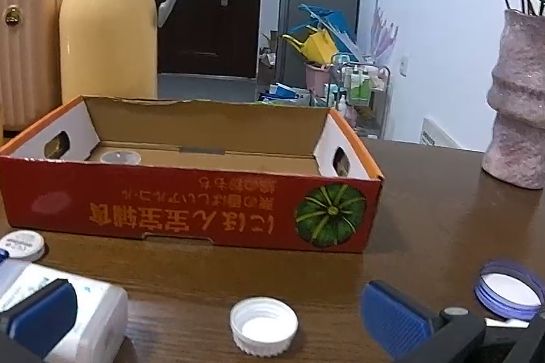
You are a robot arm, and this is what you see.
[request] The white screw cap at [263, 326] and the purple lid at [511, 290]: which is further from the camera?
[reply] the purple lid
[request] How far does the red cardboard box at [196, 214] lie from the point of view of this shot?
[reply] 35.5cm
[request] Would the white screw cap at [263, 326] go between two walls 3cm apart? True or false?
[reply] false
